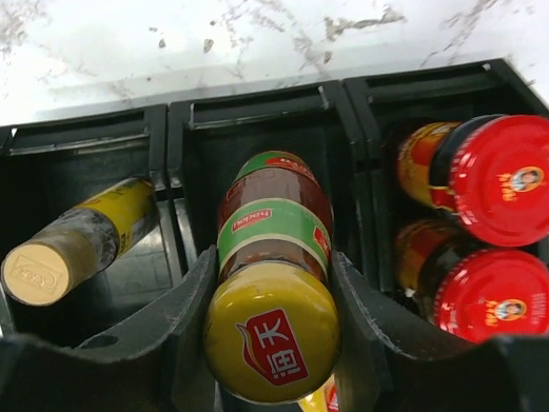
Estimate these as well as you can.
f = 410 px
Input: Can you tell how far the cream-capped bottle at [75, 248] is from the camera?
Output: 18.6 centimeters
Input: Please determine whether the spot at pixel [447, 315] is closer to the camera than the spot at pixel [370, 79]. Return a boolean.
Output: true
Input: What is the distance between the camera and the spot at pixel [142, 136]?
Output: 27.3 centimeters
Input: Estimate depth: the spot at pixel [189, 25].
Output: 30.3 centimeters
Input: Which one is more in the foreground, the spot at pixel [150, 59] or the spot at pixel [465, 187]?
Output: the spot at pixel [465, 187]
Input: what depth is the spot at pixel [211, 67] at
Output: 31.0 centimeters
